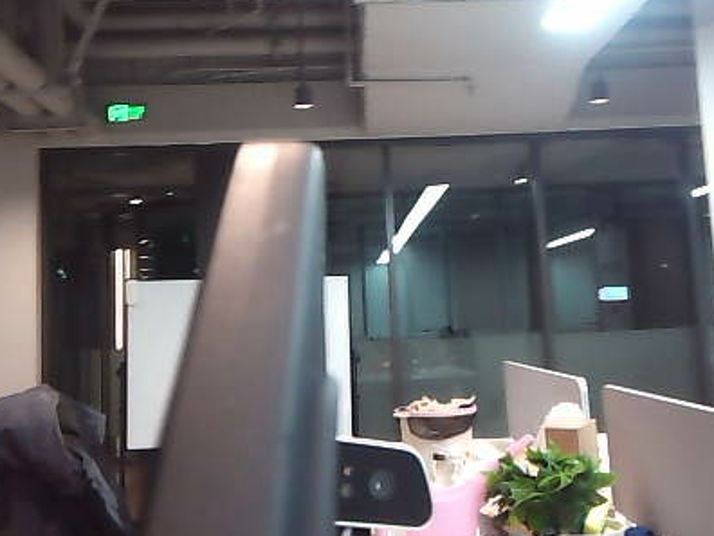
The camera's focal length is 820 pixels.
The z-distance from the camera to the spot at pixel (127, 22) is 4.90 m.
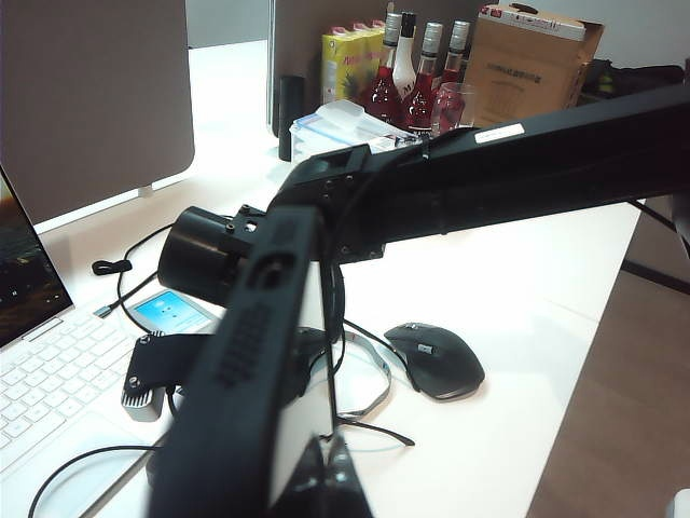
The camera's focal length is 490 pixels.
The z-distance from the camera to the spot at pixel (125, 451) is 0.44 m.
